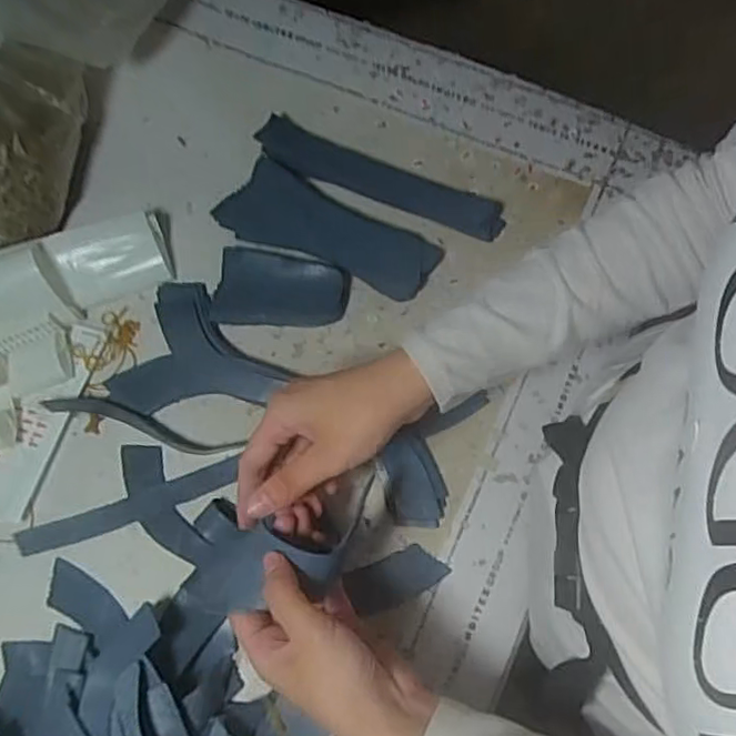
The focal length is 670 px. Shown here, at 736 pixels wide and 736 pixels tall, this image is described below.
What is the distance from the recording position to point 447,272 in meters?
0.51

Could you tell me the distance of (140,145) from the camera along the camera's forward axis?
22.56 inches

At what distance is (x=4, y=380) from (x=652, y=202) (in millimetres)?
444

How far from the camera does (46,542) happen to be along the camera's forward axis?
1.562 ft

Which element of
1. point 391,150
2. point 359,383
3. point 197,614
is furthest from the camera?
point 391,150

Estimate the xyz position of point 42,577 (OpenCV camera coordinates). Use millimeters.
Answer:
(-222, 143, 472)

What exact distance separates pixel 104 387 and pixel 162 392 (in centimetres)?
4.4

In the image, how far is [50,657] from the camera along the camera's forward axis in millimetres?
452

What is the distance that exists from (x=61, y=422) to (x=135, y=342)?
7.7cm

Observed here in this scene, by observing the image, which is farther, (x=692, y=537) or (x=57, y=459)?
(x=57, y=459)

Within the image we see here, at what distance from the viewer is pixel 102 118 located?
0.57 m

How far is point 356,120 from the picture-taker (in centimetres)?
55.4

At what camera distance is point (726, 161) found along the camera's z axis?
337 millimetres

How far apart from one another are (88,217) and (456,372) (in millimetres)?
363

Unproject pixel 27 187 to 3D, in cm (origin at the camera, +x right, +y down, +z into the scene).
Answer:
(-24.3, -13.0, 49.4)

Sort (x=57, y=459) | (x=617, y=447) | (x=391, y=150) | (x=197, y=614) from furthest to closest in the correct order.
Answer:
(x=391, y=150), (x=57, y=459), (x=197, y=614), (x=617, y=447)

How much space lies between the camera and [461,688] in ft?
1.40

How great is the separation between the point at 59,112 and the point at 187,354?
0.21 metres

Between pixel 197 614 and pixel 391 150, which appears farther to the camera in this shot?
pixel 391 150

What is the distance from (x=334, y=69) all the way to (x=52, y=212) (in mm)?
255

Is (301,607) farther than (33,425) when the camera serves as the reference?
No

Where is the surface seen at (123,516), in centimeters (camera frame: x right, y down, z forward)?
(-16.9, 10.3, 47.7)

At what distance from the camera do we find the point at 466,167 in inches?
21.12
